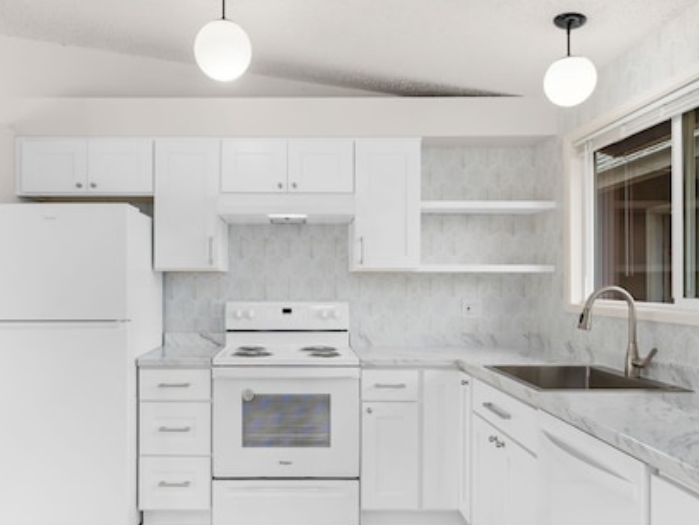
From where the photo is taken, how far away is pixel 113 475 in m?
2.88

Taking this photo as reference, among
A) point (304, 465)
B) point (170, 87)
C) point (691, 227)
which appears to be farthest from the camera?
point (170, 87)

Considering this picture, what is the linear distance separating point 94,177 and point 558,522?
2.80m

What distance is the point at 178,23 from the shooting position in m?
3.16

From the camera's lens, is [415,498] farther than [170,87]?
No

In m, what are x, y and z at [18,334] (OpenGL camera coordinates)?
(-1.57, -0.34, -2.84)

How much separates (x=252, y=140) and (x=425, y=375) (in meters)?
1.58

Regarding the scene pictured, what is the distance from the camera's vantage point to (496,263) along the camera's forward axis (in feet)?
12.9

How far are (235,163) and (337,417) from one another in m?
1.48

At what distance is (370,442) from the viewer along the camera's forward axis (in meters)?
3.17

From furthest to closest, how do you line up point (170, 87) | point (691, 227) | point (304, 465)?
point (170, 87) > point (304, 465) > point (691, 227)

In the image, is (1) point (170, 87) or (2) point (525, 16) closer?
(2) point (525, 16)

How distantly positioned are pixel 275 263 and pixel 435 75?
4.60ft

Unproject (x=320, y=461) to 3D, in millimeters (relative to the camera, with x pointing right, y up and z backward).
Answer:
(-151, -997, -3111)

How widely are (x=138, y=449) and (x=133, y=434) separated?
0.10 meters

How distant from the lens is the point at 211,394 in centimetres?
310

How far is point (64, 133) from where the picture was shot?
3379mm

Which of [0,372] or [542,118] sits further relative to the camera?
[542,118]

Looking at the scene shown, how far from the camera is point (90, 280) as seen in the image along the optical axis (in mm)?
2889

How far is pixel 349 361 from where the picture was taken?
3.13 meters

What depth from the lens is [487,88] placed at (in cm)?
361

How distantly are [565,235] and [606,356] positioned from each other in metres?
0.75

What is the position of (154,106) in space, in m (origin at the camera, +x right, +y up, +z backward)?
(-1.09, 0.87, -3.44)
